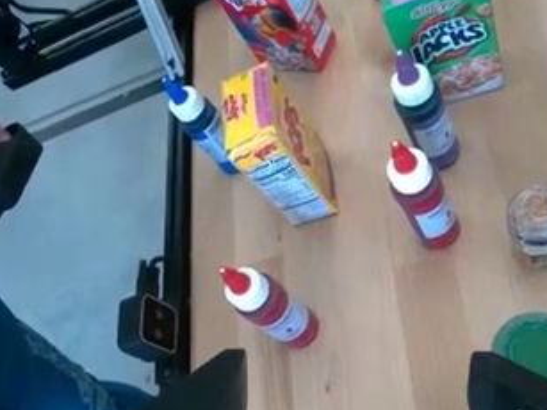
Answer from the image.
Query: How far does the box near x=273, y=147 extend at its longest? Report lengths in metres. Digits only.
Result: 0.135
